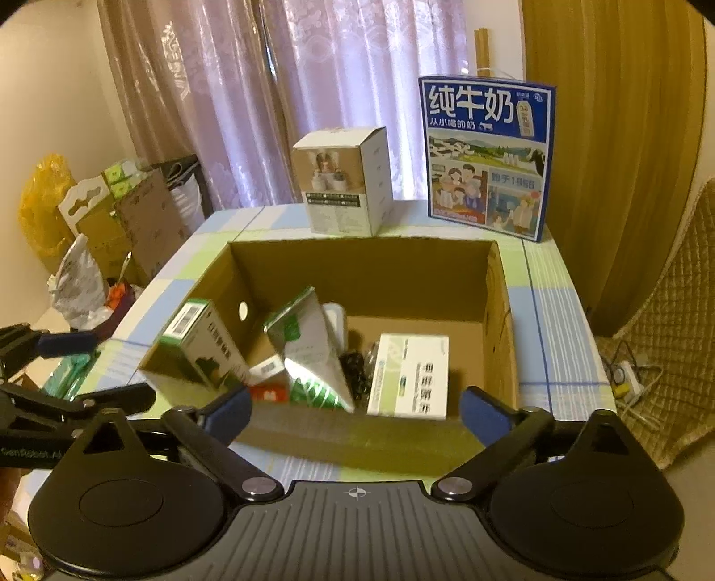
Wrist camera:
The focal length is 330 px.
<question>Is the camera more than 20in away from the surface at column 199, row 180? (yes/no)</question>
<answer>Yes.</answer>
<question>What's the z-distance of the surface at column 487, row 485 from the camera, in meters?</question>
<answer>It's about 0.056m away.</answer>
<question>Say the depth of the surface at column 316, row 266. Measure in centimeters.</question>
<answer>40.6cm or so.</answer>
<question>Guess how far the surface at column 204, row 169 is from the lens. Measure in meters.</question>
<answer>Its depth is about 1.558m.</answer>
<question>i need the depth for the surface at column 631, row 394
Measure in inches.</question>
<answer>I'd estimate 22.0in.</answer>
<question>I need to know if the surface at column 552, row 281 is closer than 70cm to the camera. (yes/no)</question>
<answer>Yes.</answer>
